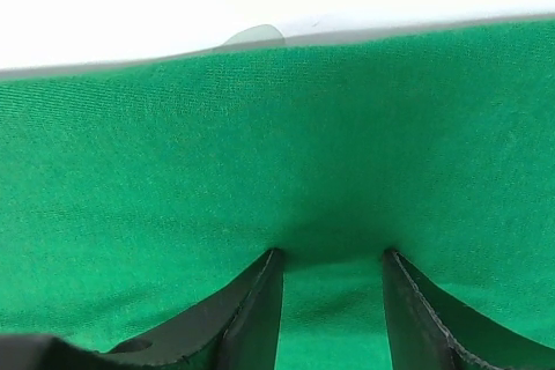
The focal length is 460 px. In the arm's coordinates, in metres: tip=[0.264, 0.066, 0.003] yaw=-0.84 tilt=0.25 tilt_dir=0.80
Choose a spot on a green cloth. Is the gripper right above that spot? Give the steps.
Green cloth: pixel (520, 155)
Going straight down, the gripper lands at: (332, 260)
Offset right in the picture ≈ 0.052 m
Offset up in the picture ≈ 0.041 m
Picture right, in the arm's axes = (cos(yaw), sin(yaw)) = (cos(-0.84), sin(-0.84)) = (0.667, -0.745)
Picture up, in the arm's axes = (-sin(yaw), cos(yaw)) = (0.745, 0.667)
Move = offset right × picture right + offset up × picture up = 0.052 × (0.667, -0.745) + 0.041 × (0.745, 0.667) = (0.065, -0.011) m
New position = tip + move = (0.264, 0.066) + (0.065, -0.011) = (0.329, 0.055) m
Distance to move = √(0.065² + (-0.011)²) = 0.066 m
Lined up (within 0.02 m)? 0.066 ≥ 0.02, so no
